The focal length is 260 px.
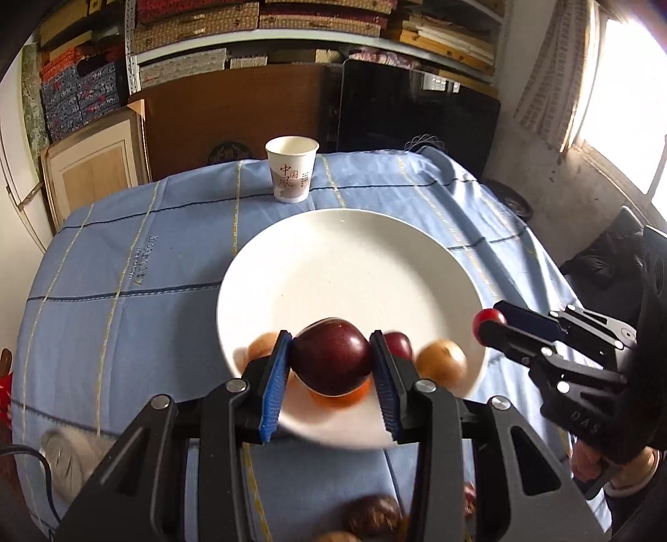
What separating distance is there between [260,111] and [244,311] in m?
1.035

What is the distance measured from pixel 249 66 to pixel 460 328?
1188 mm

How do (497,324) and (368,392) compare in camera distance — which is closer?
(497,324)

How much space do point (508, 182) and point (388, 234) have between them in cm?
149.1

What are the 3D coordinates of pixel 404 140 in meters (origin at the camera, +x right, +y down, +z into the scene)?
(0.362, -0.654, 1.093)

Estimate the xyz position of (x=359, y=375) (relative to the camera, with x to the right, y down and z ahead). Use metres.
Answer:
(0.013, 0.045, 0.108)

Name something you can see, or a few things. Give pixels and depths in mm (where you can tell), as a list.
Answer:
- dark purple plum (331, 360): 103 mm
- paper cup (291, 174): 326 mm
- blue tablecloth (138, 267): 261 mm
- blurred can (69, 458)
- white plate (350, 259): 293 mm

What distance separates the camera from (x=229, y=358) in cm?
17.3

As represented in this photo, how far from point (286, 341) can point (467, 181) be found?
0.515 metres

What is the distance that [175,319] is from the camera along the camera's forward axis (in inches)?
8.86

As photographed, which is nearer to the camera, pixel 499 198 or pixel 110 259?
pixel 110 259

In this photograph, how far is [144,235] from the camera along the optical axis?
297 mm

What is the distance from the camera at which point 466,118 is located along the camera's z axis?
1.043 metres

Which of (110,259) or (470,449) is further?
(110,259)

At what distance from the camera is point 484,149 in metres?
1.190

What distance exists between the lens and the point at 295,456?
161 millimetres

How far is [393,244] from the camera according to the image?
0.995ft

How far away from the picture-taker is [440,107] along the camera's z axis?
3.242 ft
